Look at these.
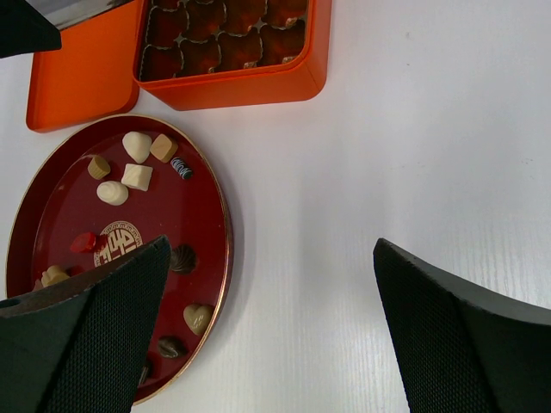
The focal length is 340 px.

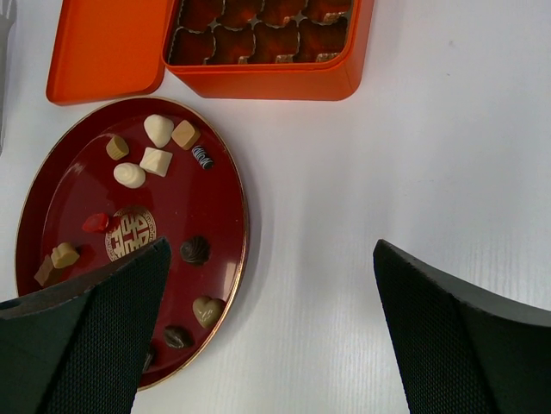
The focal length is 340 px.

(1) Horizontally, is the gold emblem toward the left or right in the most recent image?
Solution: left
